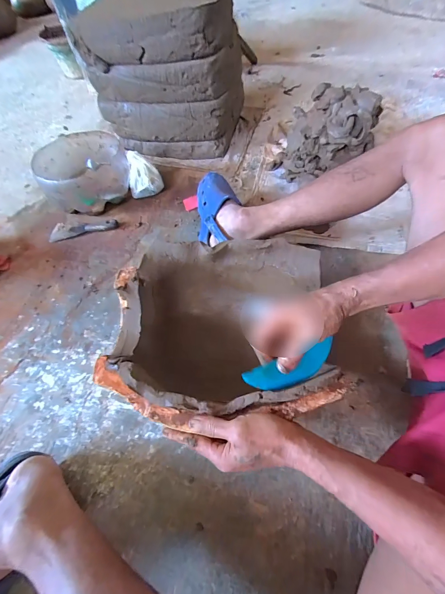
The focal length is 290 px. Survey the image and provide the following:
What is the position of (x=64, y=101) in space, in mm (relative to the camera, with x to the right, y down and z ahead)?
(-702, -866, 1277)

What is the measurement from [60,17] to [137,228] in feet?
3.280

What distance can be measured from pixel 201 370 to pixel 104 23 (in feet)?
2.677

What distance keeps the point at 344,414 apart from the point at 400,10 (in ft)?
6.523

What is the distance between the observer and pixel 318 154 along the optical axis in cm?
70.5

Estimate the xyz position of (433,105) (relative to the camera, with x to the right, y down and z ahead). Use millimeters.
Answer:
(708, -641, 964)

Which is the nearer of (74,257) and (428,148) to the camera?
(428,148)

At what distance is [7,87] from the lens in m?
1.410

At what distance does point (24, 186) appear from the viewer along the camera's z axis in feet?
2.974

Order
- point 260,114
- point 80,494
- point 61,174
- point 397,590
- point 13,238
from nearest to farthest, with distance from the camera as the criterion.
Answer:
point 397,590 → point 80,494 → point 13,238 → point 61,174 → point 260,114

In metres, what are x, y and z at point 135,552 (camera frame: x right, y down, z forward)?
(-0.122, 0.358, 0.404)

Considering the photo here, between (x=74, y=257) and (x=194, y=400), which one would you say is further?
(x=74, y=257)

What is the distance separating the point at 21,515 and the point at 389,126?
4.203ft

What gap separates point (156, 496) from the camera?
0.442 m

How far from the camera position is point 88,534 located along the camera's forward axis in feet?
1.136

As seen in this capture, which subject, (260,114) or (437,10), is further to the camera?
(437,10)

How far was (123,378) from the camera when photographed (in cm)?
36.7

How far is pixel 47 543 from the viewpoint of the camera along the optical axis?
327 mm

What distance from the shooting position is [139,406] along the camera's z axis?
0.375 meters

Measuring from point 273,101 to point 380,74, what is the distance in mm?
462

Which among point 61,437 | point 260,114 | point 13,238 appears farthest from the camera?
point 260,114

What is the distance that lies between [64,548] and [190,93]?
37.05 inches

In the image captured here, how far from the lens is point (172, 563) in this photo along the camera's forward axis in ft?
1.297
